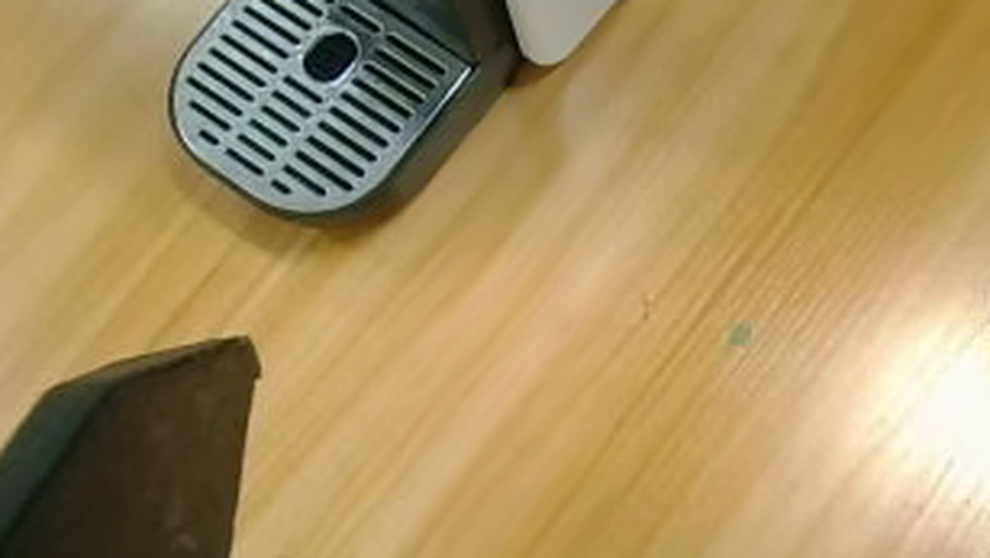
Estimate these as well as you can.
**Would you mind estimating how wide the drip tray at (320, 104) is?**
3.4 in

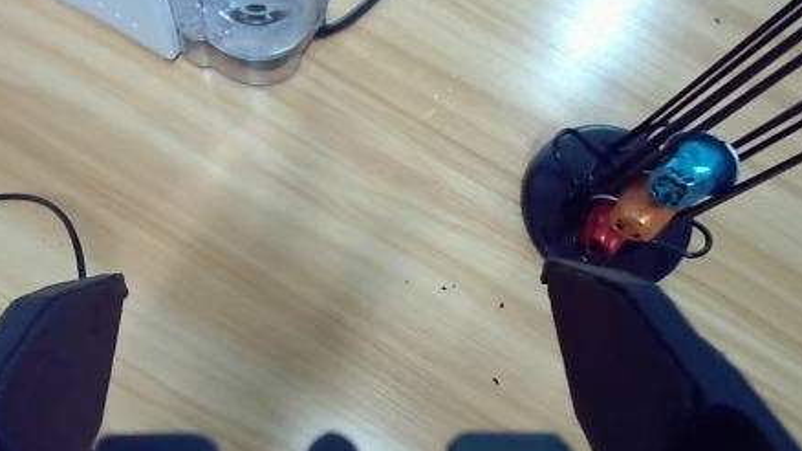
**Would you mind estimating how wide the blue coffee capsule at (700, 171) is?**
1.0 in

